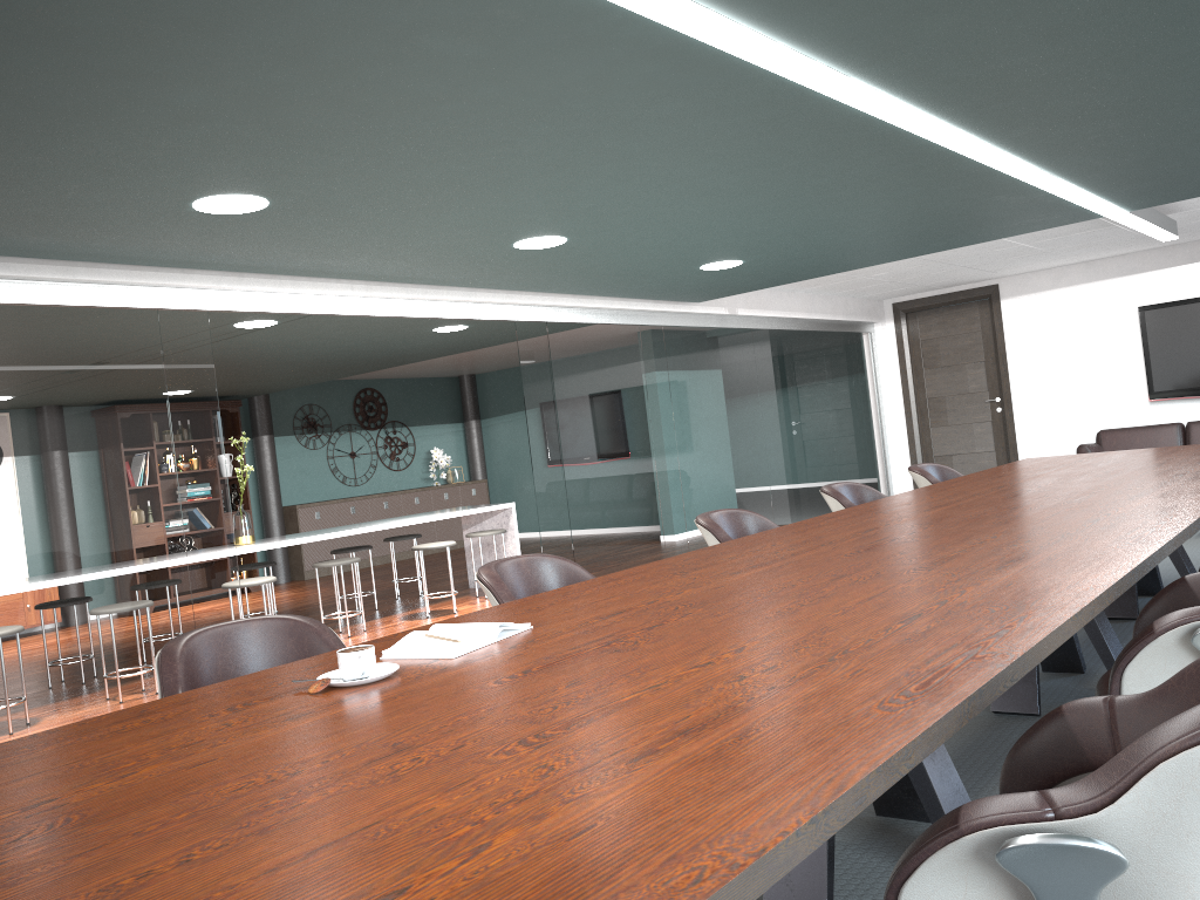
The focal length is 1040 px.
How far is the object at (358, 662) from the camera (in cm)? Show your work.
Edge pixels: (320, 680), (396, 663)
Real size ≈ 13.9 cm
Size in the image = √((396 − 320)² + (680 − 663)²) = 78 px
Depth = focal length × real size / size in the image = 1040 × 13.9 / 78 = 185.3 cm
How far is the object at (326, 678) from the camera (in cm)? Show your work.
Edge pixels: (292, 680), (368, 677)
Real size ≈ 13.3 cm
Size in the image = √((368 − 292)² + (680 − 677)²) = 76 px
Depth = focal length × real size / size in the image = 1040 × 13.3 / 76 = 182.0 cm
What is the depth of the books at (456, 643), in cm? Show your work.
Edge pixels: (381, 660), (531, 625)
Real size ≈ 31.4 cm
Size in the image = √((531 − 381)² + (660 − 625)²) = 154 px
Depth = focal length × real size / size in the image = 1040 × 31.4 / 154 = 212.1 cm
